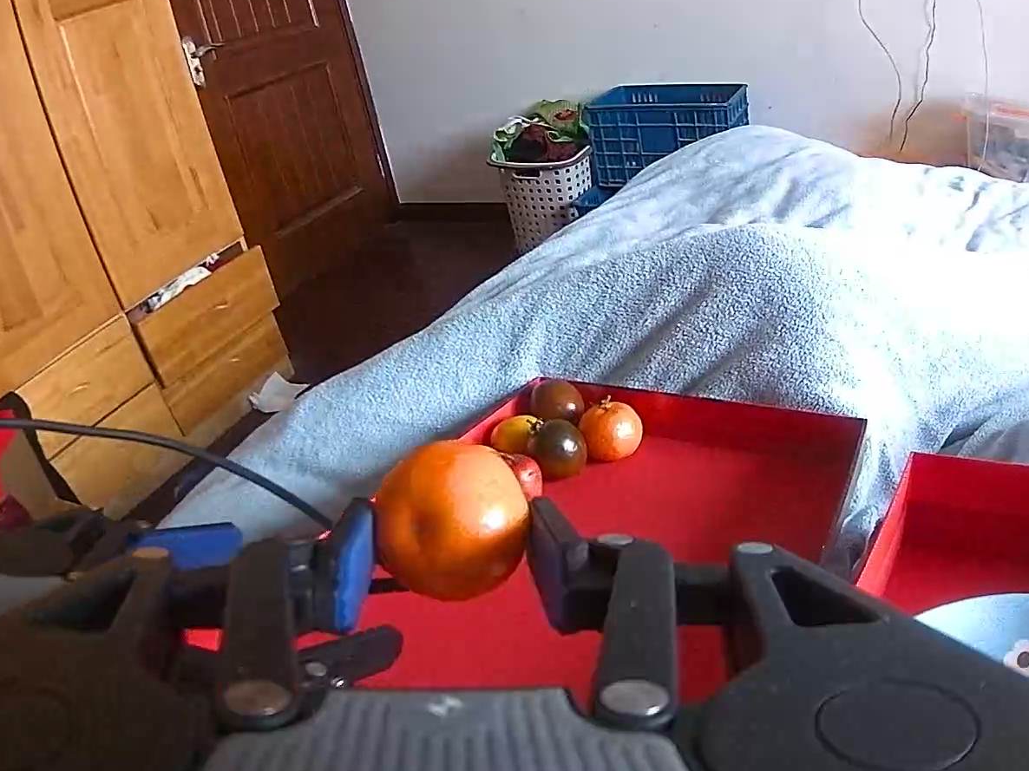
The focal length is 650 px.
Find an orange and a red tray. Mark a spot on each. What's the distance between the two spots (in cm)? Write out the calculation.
Orange: pixel (448, 512), depth ≈ 12.4 cm
Red tray: pixel (719, 473), depth ≈ 36.1 cm
Offset in the image plane ≈ 16.9 cm
Depth offset = 36.1 − 12.4 = 23.7 cm
Straight-line distance = √(offset in the image plane² + depth offset²) = √(16.9² + 23.7²) = 29.1 cm
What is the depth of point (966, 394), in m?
0.362
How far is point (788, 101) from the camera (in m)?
1.683
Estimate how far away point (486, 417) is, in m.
0.439
